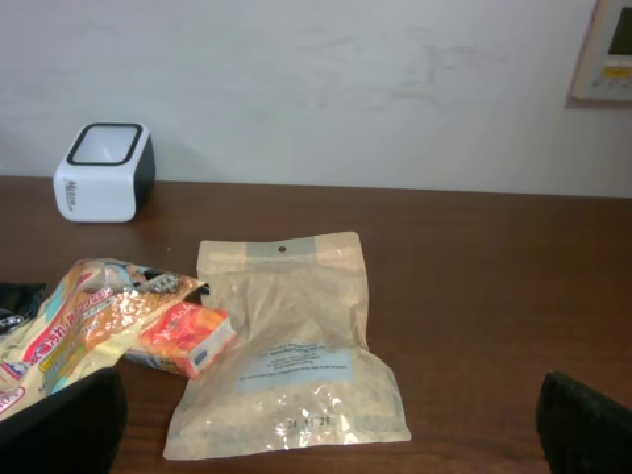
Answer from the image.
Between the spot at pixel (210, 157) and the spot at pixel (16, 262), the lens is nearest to the spot at pixel (16, 262).
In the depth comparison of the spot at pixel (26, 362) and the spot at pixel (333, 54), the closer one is the spot at pixel (26, 362).
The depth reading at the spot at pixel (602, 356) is 33.7 cm.
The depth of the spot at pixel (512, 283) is 42.3 cm.
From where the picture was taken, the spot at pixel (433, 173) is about 62.9 cm away.
